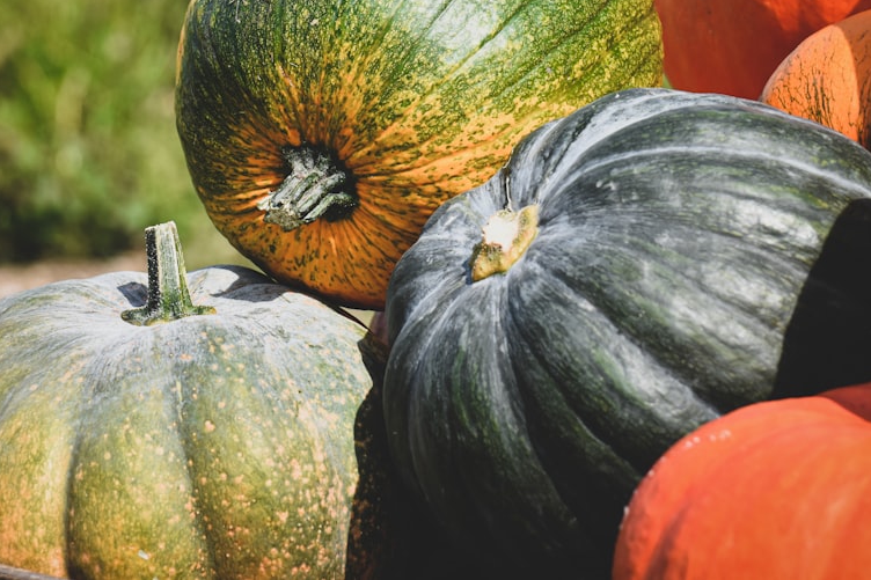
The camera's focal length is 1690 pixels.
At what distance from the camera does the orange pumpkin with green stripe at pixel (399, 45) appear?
989 millimetres.
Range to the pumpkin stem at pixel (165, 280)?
980 millimetres.
